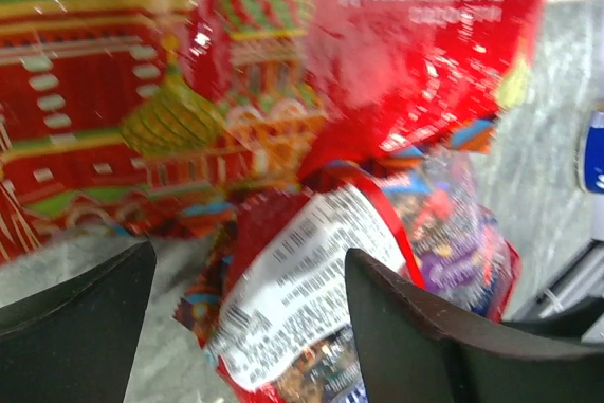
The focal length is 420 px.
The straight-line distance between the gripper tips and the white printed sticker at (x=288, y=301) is 1.7 inches.
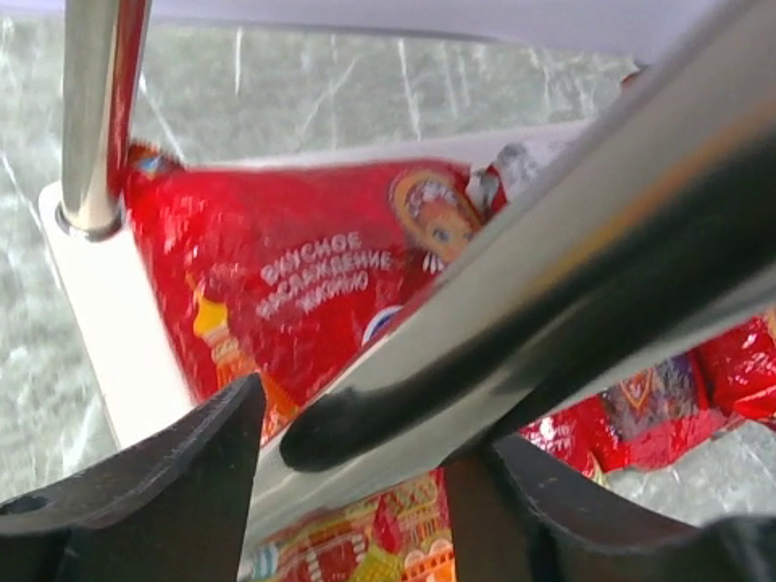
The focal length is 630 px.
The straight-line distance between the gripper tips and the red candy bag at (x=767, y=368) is 11.3 inches.
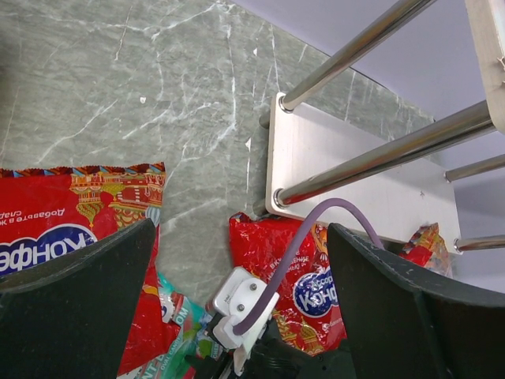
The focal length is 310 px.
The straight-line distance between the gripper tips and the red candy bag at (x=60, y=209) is 9.1 inches.
